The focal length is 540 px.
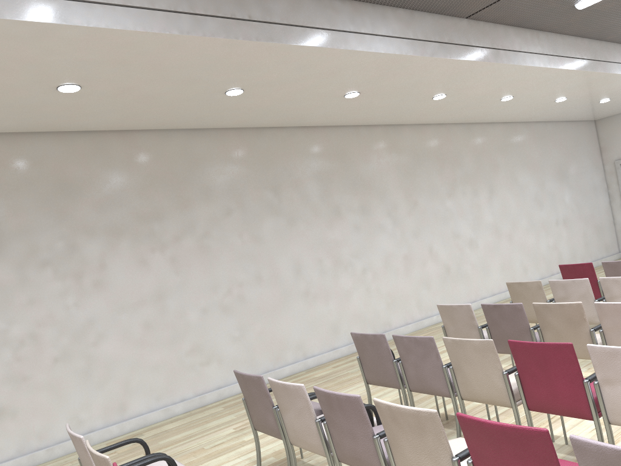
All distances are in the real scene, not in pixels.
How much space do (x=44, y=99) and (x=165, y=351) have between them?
3.18 m

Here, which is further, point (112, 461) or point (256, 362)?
point (256, 362)

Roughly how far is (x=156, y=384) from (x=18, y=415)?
1.46 metres

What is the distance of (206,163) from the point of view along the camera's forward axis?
281 inches

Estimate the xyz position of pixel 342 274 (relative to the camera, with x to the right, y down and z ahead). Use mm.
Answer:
(489, 631, 8267)

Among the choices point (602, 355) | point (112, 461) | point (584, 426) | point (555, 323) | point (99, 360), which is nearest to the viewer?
point (602, 355)

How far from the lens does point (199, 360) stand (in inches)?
267

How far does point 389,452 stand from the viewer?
292 cm

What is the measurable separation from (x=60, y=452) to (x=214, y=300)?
7.86 ft

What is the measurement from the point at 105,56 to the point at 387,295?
19.2ft

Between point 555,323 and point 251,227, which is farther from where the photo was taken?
point 251,227

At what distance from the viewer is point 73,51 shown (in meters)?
4.05

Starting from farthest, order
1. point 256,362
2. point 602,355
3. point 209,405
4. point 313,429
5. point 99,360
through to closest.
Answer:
1. point 256,362
2. point 209,405
3. point 99,360
4. point 313,429
5. point 602,355

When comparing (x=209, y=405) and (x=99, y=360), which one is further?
(x=209, y=405)

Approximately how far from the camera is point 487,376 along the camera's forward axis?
151 inches

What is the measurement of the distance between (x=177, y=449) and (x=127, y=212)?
2.80m

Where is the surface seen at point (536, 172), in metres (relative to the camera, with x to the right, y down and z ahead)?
(4.93, -1.34, 11.73)

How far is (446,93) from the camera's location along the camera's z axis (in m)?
7.63

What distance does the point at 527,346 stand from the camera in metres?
3.49

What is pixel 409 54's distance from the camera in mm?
5585

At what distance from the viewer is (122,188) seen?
6463 millimetres

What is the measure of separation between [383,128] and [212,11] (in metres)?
5.27

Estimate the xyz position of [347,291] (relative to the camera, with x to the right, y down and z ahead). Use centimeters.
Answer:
(57, 89, 829)
